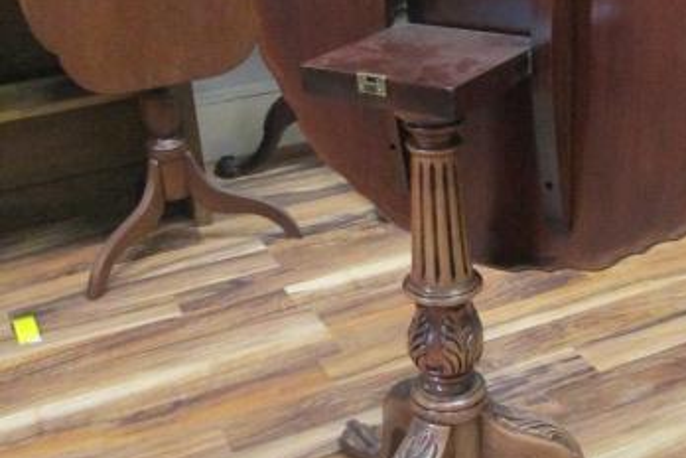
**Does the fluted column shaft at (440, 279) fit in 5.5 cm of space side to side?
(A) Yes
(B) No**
B

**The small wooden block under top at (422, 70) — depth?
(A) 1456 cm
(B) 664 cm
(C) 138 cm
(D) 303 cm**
C

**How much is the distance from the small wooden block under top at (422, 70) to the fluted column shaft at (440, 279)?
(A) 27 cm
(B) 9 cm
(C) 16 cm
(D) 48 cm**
A

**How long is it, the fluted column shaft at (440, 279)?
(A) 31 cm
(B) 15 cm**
A

